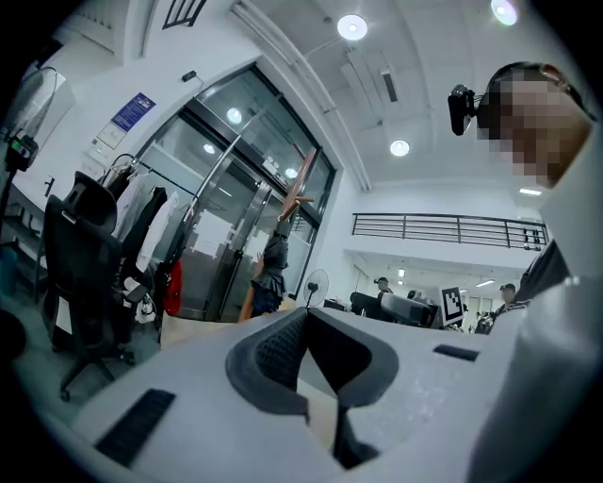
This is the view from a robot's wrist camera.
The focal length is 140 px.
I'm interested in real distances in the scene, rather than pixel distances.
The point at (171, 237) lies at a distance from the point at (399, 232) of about 15.2ft.
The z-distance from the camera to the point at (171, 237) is 4.2ft.
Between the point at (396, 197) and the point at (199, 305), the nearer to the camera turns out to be the point at (199, 305).
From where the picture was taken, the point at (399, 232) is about 11.2ft away.
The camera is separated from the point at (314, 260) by 10.4ft.
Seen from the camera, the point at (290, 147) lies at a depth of 9.0ft.
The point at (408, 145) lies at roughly 8.7ft from the camera.
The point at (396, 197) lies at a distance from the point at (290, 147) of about 11.0ft.
